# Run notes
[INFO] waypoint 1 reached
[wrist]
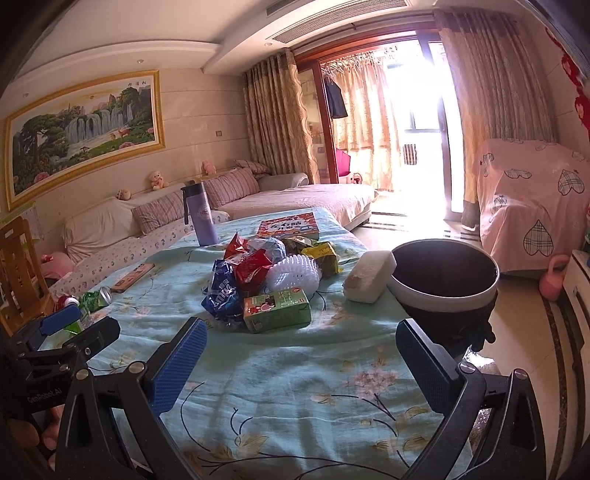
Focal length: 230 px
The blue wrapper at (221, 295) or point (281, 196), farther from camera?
point (281, 196)
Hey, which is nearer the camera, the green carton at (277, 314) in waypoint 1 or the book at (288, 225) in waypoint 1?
the green carton
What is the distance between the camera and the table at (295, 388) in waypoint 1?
19.7cm
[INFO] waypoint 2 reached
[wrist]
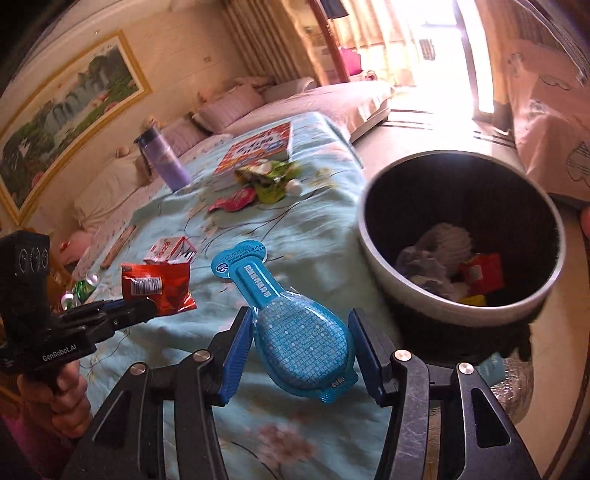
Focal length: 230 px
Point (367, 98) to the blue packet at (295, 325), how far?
169.2cm
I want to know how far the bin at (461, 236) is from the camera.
22.6cm
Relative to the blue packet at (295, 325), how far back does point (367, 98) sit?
117.2cm
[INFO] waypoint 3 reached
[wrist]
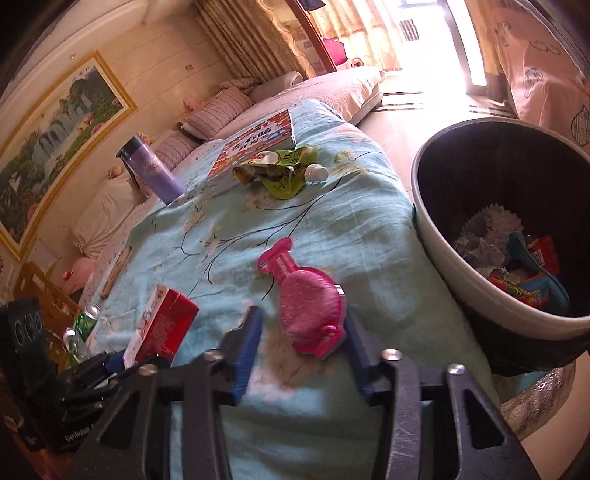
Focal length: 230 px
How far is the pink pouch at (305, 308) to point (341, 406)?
5.3cm
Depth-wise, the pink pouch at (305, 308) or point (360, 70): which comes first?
the pink pouch at (305, 308)
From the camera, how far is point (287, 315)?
11.4cm
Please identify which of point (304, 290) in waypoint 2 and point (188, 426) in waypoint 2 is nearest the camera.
point (188, 426) in waypoint 2
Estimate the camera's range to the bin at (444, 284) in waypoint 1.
39.1cm
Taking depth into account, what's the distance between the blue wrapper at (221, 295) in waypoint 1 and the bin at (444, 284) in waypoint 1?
41.2cm
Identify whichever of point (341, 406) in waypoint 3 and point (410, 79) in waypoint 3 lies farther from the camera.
point (410, 79) in waypoint 3
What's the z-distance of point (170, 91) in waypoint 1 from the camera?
190.4cm
